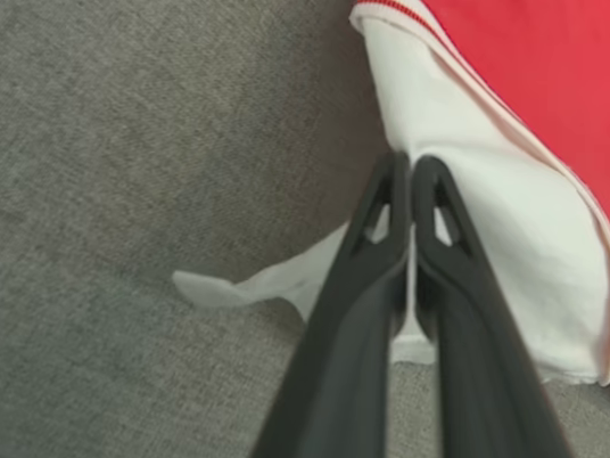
Is the distance from the camera to the surface at (23, 410) greater than the distance to the surface at (582, 9)? no
How far from the camera would you say the surface at (570, 98) is? 24.1 cm
Depth to the surface at (268, 193), please. 15.4 cm
